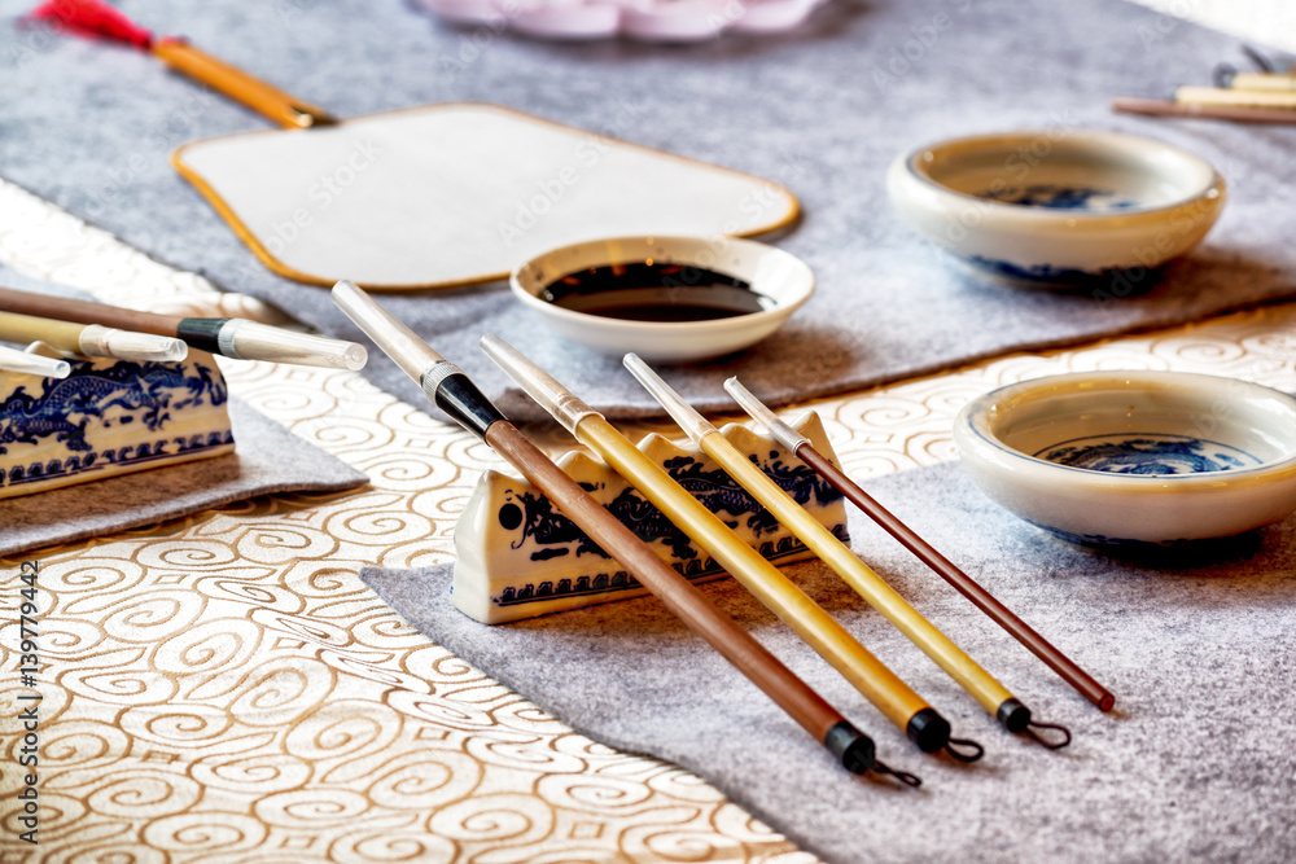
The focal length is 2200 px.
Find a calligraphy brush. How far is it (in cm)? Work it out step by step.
Position in the image: (613, 535)
Edge pixels: (333, 286), (914, 784)
Size in pixels = sqrt((914 - 333)**2 + (784 - 286)**2) = 765 px
Real size ~ 21.2 cm
Depth = focal length * real size / size in pixels = 2200 * 21.2 / 765 = 61.0 cm
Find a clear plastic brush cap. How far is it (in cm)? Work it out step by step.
Position in the image: (288, 346)
Edge pixels: (217, 336), (368, 359)
Size in pixels = sqrt((368 - 217)**2 + (359 - 336)**2) = 153 px
Real size ~ 4.5 cm
Depth = focal length * real size / size in pixels = 2200 * 4.5 / 153 = 64.7 cm
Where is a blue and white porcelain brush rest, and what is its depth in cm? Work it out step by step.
Position in the image: (579, 571)
Edge pixels: (455, 568), (821, 478)
Size in pixels = sqrt((821 - 455)**2 + (568 - 478)**2) = 377 px
Real size ~ 11.0 cm
Depth = focal length * real size / size in pixels = 2200 * 11.0 / 377 = 64.2 cm
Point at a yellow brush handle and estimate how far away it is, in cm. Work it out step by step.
Position in the image: (754, 573)
Edge pixels: (581, 420), (913, 715)
Size in pixels = sqrt((913 - 581)**2 + (715 - 420)**2) = 444 px
Real size ~ 12.2 cm
Depth = focal length * real size / size in pixels = 2200 * 12.2 / 444 = 60.5 cm
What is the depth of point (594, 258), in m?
0.864
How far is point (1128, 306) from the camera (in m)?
0.928
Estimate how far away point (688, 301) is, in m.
0.851
